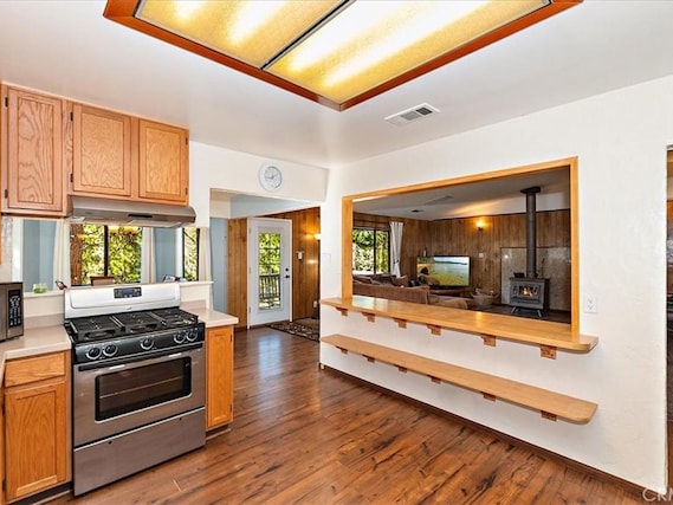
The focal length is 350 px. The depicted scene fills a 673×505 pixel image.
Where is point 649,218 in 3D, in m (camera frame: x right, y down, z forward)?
(1.83, -0.20, 2.02)

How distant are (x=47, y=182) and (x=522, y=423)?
145 inches

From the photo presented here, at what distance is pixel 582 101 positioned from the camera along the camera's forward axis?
2256mm

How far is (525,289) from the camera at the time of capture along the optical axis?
6450 mm

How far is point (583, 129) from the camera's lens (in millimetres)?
2270

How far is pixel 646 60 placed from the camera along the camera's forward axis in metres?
1.78

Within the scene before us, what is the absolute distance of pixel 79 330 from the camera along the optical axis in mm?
2195

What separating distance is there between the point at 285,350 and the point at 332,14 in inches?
177

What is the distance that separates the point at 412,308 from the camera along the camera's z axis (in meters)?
3.48

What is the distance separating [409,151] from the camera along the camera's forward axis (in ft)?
10.9

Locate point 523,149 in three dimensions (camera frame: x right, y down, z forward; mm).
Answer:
(1377, -758, 2562)

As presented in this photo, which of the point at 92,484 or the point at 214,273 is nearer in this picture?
the point at 92,484

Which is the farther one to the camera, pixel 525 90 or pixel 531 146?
pixel 531 146

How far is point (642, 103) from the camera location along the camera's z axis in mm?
2039

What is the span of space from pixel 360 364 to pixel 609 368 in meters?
2.26

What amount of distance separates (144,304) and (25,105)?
1.51m

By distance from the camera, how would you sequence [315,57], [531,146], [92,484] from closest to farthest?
[315,57], [92,484], [531,146]

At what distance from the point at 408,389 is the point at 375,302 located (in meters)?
0.99

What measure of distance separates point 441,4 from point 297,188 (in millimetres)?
2717

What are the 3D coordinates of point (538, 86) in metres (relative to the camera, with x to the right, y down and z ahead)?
(1.20, -0.98, 2.07)

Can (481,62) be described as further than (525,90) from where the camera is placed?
No

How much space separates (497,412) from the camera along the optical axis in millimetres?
2725

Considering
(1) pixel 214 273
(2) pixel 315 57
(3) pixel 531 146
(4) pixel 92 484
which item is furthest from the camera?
(1) pixel 214 273
